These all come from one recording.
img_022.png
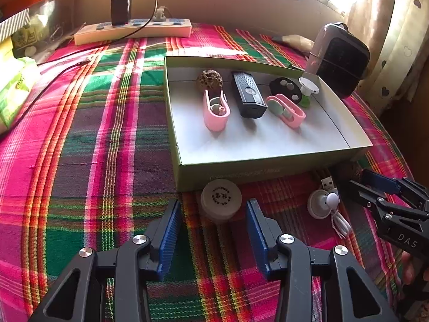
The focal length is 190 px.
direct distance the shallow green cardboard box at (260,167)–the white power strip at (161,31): 34 cm
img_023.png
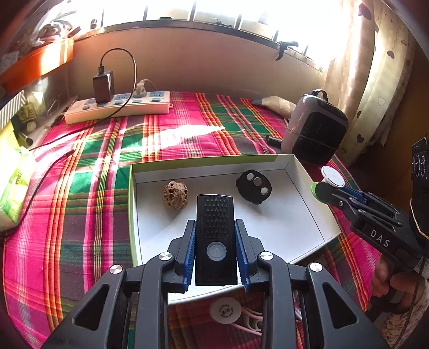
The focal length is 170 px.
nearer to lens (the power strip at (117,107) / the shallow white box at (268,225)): the shallow white box
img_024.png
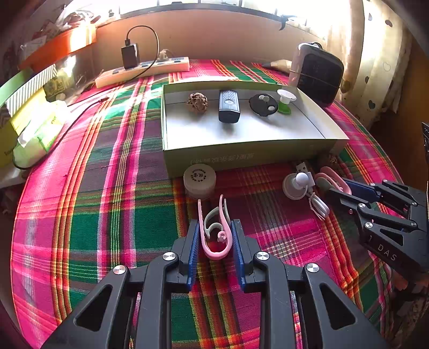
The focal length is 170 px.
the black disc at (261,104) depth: 22 cm
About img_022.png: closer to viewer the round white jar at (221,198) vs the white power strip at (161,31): the round white jar
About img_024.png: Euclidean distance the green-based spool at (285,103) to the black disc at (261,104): 5 cm
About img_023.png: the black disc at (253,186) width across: 5 cm
